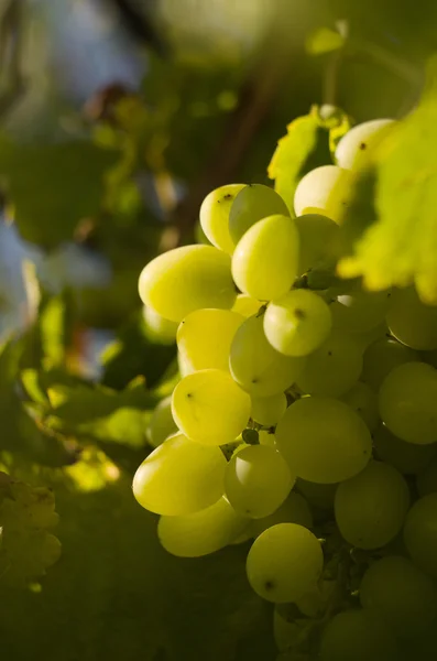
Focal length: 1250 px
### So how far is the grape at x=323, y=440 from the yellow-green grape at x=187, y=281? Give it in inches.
approx 2.1 in

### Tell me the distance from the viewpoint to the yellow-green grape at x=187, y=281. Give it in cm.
About 31.1 cm.

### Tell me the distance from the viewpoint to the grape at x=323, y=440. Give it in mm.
I'd estimate 292 mm.

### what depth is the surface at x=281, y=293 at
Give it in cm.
It's roughly 29.3 cm from the lens.

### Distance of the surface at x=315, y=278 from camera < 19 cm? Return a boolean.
false

